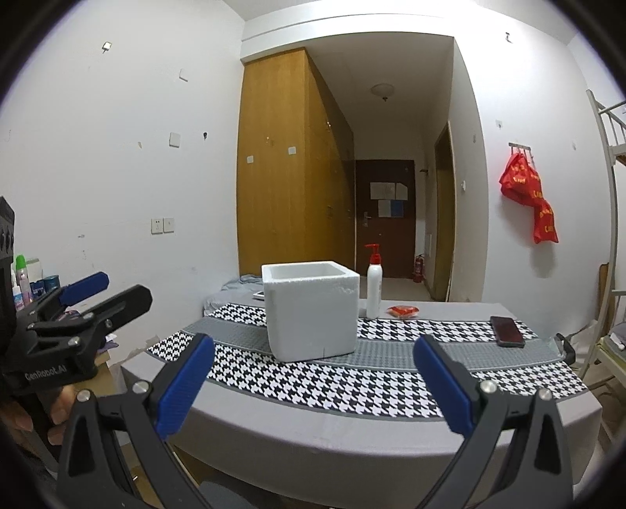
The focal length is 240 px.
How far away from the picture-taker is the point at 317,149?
1904mm

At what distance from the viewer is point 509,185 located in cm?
104.0

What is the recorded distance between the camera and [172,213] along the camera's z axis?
1.231 meters

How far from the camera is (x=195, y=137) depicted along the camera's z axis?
130.3 centimetres

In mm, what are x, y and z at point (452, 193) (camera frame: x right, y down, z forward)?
(1602, -836, 2332)

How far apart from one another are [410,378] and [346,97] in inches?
124.14

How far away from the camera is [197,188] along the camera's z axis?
1.405m

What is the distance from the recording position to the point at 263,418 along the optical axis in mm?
285

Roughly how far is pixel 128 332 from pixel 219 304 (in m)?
0.636

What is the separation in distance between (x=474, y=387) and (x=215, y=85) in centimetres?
208.9

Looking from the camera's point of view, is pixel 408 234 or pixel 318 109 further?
pixel 408 234

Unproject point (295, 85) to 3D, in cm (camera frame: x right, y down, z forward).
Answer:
(-13.9, -144.3, 151.3)

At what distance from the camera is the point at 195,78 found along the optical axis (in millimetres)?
1137

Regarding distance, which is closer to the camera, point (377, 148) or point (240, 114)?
point (240, 114)

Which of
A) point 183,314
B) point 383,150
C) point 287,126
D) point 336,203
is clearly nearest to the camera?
point 183,314

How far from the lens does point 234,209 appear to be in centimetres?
183.9

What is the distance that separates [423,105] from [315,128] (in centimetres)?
182.6

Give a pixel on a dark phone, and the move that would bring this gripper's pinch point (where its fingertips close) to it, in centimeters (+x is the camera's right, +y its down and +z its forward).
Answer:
(507, 331), offset (48.7, 12.6, 31.2)
